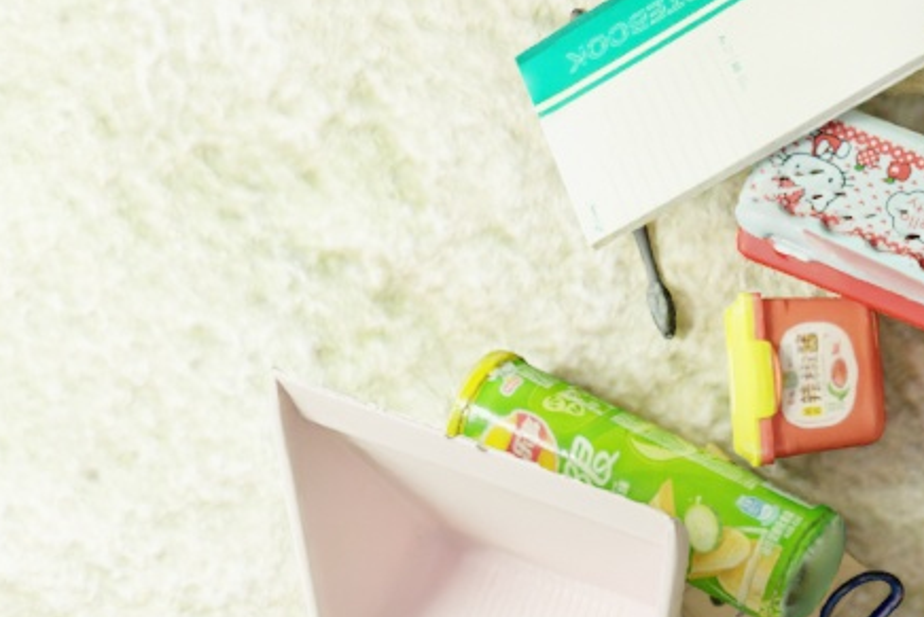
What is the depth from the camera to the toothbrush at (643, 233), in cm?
106.6
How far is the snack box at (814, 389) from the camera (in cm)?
103.2
